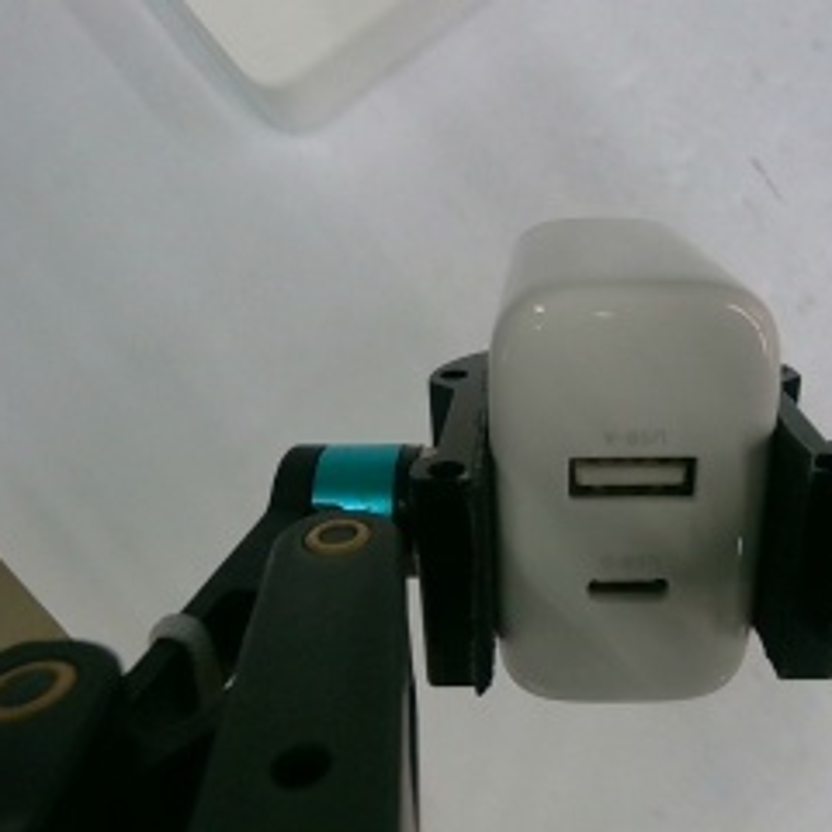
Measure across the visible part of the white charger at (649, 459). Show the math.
True size ≈ 3.3 cm
Opposite edges: (497, 459), (764, 459)
Size in pixels = 764 − 497 = 267 px
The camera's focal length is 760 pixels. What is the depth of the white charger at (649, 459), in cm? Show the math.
Distance = focal length × true size / size in pixels = 760 × 3.3 / 267 = 9.4 cm
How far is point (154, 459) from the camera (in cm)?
20.4
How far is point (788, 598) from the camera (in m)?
0.090
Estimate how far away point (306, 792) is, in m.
0.048
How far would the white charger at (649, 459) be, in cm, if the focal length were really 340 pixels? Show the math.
Distance = focal length × true size / size in pixels = 340 × 3.3 / 267 = 4.2 cm
